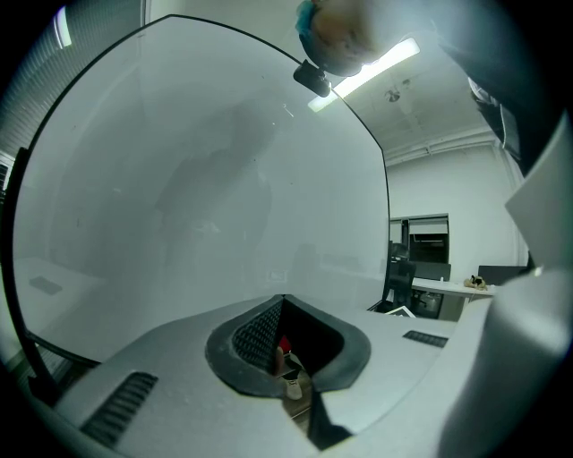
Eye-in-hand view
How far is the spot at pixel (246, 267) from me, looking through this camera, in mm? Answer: 188 mm.
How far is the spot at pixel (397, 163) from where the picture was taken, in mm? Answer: It's 2051 mm away.
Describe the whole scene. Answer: A large, pale panel with a thin dark frame fills much of the view, behind a light surface that has a black-rimmed opening and dark slotted vents. A person leans in at the top beneath a bright ceiling light. On the right, a white wall, a desk and dark screen-like panels can be seen in the background.
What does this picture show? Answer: It is a fisheye view of a room with a large whiteboard-like panel, a pale surface with a dark-rimmed opening in front, and part of a person at the top.
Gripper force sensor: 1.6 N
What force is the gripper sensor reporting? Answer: The gripper force sensor reads 1.6 N.
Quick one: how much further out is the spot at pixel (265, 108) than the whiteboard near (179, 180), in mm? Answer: The spot at pixel (265, 108) is farther by 55 mm.
